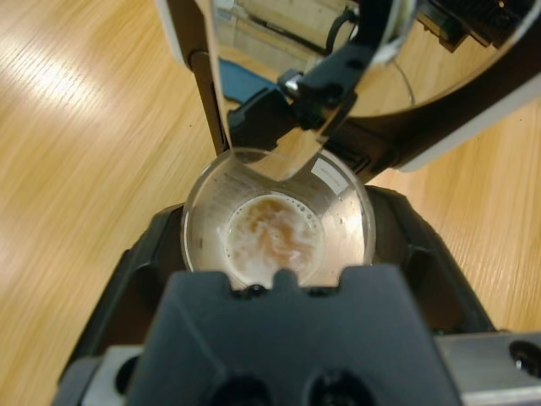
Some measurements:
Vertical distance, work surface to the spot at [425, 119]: 13 centimetres
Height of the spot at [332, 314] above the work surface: 15 centimetres
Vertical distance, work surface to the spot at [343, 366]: 15 centimetres
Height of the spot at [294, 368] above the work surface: 15 centimetres
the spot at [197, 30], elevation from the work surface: 13 centimetres
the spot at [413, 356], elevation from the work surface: 15 centimetres
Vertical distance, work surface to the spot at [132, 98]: 0 centimetres
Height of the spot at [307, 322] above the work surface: 15 centimetres
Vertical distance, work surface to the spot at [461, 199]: 0 centimetres
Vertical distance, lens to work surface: 20 centimetres
